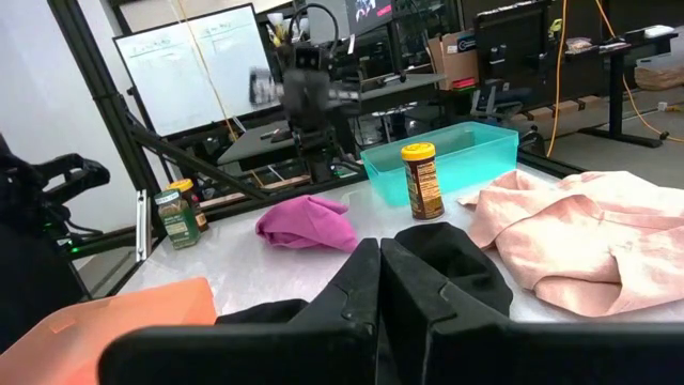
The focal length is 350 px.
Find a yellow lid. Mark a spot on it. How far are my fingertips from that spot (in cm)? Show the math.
Where the fingertips would meet: pixel (382, 252), depth: about 10.9 cm
Yellow lid: pixel (419, 151), depth: about 48.9 cm
Forward = object depth - fingertip depth = 48.9 - 10.9 = 38.0 cm
Right of the fingertips: about 8.9 cm
Down from the fingertips: about -7.8 cm
Straight-line distance = sqrt(forward^2 + right^2 + down^2) = sqrt(38.0^2 + 8.9^2 + (-7.8)^2) = 39.8 cm
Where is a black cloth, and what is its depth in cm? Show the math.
Position in the image: (438, 242)
Edge pixels: (416, 226), (512, 297)
Size in pixels = sqrt((512 - 416)^2 + (297 - 226)^2) = 119 px
True size: about 11.6 cm
Depth = focal length * true size / size in pixels = 350 * 11.6 / 119 = 34.1 cm
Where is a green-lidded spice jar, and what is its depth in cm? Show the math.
Position in the image: (176, 213)
Edge pixels: (166, 190), (190, 245)
Size in pixels = sqrt((190 - 166)^2 + (245 - 190)^2) = 60 px
True size: about 11.1 cm
Depth = focal length * true size / size in pixels = 350 * 11.1 / 60 = 64.8 cm
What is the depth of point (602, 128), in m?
3.015
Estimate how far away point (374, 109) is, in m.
1.086
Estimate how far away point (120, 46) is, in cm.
272.7
